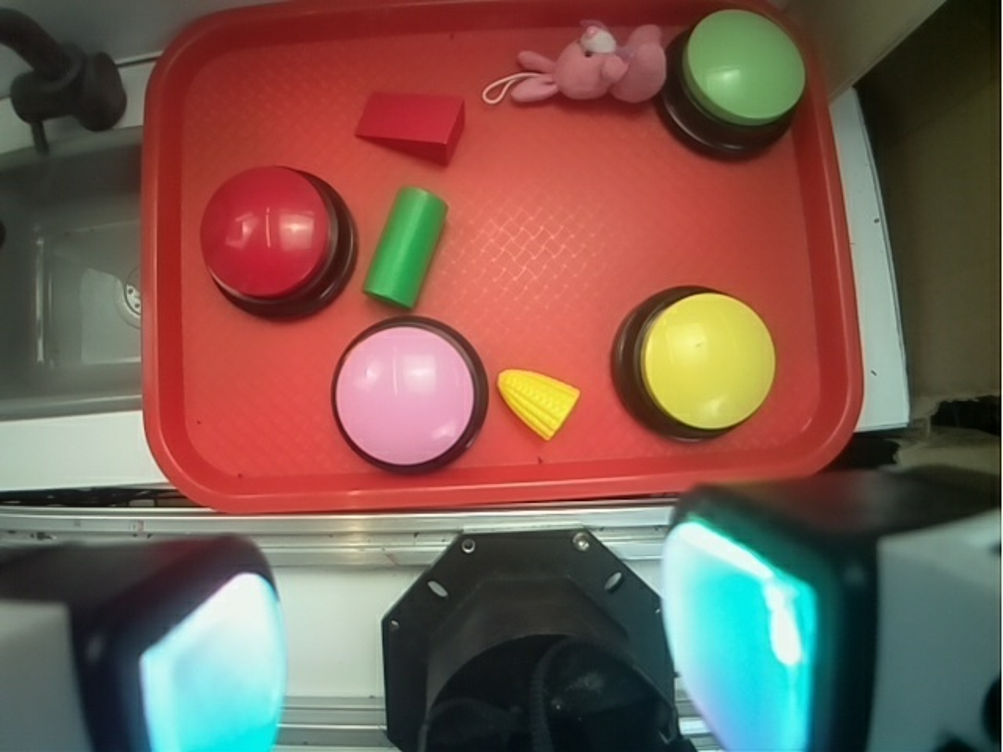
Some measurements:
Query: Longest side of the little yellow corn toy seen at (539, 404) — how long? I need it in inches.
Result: 1.8
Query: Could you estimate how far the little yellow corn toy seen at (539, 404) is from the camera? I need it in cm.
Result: 29.5
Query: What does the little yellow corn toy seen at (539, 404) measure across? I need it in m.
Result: 0.028
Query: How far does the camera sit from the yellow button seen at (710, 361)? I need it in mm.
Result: 278
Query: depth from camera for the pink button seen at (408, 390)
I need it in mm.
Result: 272
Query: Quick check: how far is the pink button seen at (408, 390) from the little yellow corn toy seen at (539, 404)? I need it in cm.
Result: 7.6
